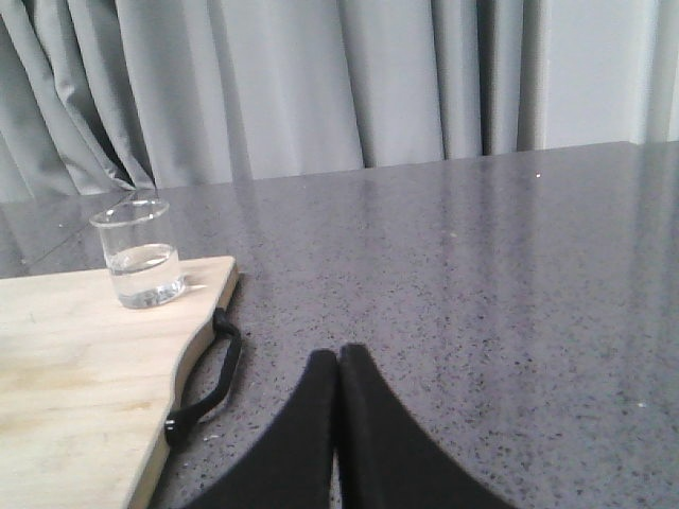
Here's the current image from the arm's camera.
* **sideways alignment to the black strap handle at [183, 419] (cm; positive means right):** -7
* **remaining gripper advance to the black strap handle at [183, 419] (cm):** 10
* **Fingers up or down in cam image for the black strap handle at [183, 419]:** down
